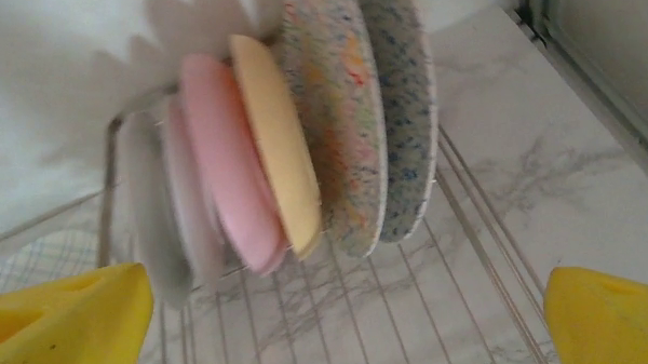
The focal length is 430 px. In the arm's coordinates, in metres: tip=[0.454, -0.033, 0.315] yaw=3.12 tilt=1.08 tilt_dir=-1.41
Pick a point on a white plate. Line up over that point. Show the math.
White plate: at (159, 248)
Where the gripper would land: below the picture
Error right in the picture ≈ -0.199 m
Error up in the picture ≈ 0.080 m
Picture right, in the arm's axes = (cos(yaw), sin(yaw)) = (cos(3.12), sin(3.12)) = (-1.000, 0.022)
Picture up, in the arm's axes = (-sin(yaw), cos(yaw)) = (-0.022, -1.000)
Move = error right · picture right + error up · picture up = -0.199 · (-1.000, 0.022) + 0.080 · (-0.022, -1.000) = (0.197, -0.084) m
New position = tip + move = (0.454, -0.033) + (0.197, -0.084) = (0.651, -0.117) m
Distance to move = √(0.197² + (-0.084)²) = 0.214 m
Lined up already (within 0.02 m)? 0.214 ≥ 0.02, so no
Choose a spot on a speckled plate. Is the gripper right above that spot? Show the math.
Speckled plate: at (327, 61)
Where the gripper would land: below the picture
Error right in the picture ≈ -0.064 m
Error up in the picture ≈ 0.210 m
Picture right, in the arm's axes = (cos(yaw), sin(yaw)) = (cos(3.12), sin(3.12)) = (-1.000, 0.022)
Picture up, in the arm's axes = (-sin(yaw), cos(yaw)) = (-0.022, -1.000)
Move = error right · picture right + error up · picture up = -0.064 · (-1.000, 0.022) + 0.210 · (-0.022, -1.000) = (0.059, -0.211) m
New position = tip + move = (0.454, -0.033) + (0.059, -0.211) = (0.513, -0.244) m
Distance to move = √(0.059² + (-0.211)²) = 0.219 m
Lined up (within 0.02 m)? 0.219 ≥ 0.02, so no
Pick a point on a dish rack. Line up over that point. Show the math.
Dish rack: at (445, 302)
Where the gripper would land: below the picture
Error right in the picture ≈ -0.015 m
Error up in the picture ≈ 0.062 m
Picture right, in the arm's axes = (cos(yaw), sin(yaw)) = (cos(3.12), sin(3.12)) = (-1.000, 0.022)
Picture up, in the arm's axes = (-sin(yaw), cos(yaw)) = (-0.022, -1.000)
Move = error right · picture right + error up · picture up = -0.015 · (-1.000, 0.022) + 0.062 · (-0.022, -1.000) = (0.014, -0.062) m
New position = tip + move = (0.454, -0.033) + (0.014, -0.062) = (0.468, -0.095) m
Distance to move = √(0.014² + (-0.062)²) = 0.064 m
Lined up already (within 0.02 m)? 0.064 ≥ 0.02, so no
